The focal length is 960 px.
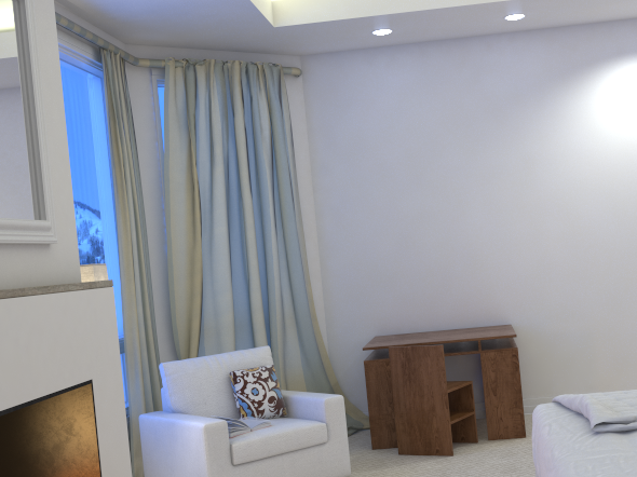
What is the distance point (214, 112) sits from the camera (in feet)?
19.3

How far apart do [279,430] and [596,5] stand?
3.16 meters

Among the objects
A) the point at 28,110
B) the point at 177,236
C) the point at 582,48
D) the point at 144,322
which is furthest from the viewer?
the point at 582,48

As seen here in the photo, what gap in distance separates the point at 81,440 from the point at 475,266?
3337 mm

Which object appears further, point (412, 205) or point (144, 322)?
point (412, 205)

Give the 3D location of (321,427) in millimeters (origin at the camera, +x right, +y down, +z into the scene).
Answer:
(14, 927, 4667)

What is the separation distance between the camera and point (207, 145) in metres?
5.89

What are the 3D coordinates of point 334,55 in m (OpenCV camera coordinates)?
(0.11, -1.21, 6.39)

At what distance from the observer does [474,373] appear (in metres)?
6.22

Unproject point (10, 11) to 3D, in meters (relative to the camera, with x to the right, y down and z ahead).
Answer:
(-1.05, -0.78, 3.41)

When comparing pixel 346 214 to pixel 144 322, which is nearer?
pixel 144 322

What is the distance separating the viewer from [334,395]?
15.7 feet

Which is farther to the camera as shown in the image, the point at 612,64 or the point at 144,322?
the point at 612,64

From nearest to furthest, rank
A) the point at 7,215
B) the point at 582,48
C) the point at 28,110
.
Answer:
the point at 7,215, the point at 28,110, the point at 582,48

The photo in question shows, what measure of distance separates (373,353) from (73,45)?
2.51 meters

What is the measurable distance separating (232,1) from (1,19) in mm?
1842

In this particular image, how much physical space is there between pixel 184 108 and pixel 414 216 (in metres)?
1.63

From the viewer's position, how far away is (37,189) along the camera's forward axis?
3.46 metres

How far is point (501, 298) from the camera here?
244 inches

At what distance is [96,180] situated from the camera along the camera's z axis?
529 cm

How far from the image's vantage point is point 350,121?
6.36m

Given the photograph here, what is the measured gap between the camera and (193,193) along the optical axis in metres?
5.79

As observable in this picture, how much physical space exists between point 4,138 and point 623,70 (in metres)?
4.19
